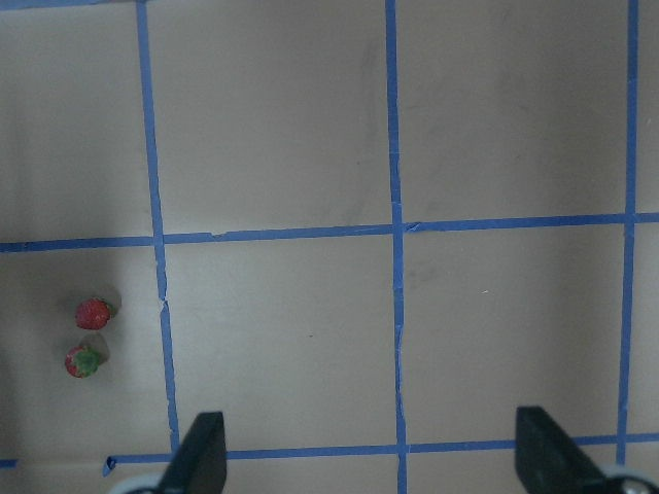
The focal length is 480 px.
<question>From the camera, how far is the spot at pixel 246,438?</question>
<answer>0.508 metres.</answer>
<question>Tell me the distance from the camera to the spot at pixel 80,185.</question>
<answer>0.483 metres.</answer>
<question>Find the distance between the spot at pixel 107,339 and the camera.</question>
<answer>0.498 metres.</answer>
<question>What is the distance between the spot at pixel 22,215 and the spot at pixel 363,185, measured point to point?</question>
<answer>0.350 metres.</answer>
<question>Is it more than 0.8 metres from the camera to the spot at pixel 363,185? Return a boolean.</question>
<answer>False</answer>
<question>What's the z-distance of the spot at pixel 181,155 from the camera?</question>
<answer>0.479 metres.</answer>
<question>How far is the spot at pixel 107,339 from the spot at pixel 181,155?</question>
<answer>0.206 metres.</answer>
